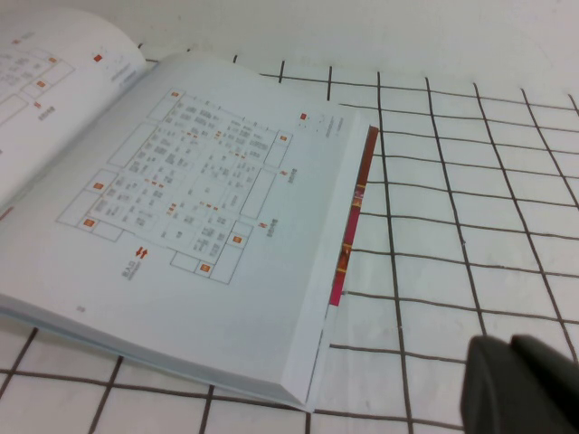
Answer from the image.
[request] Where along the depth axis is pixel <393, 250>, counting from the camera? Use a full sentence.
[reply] The distance between the lens and pixel <393, 250> is 0.351 meters.
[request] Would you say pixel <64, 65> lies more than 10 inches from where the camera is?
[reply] Yes.
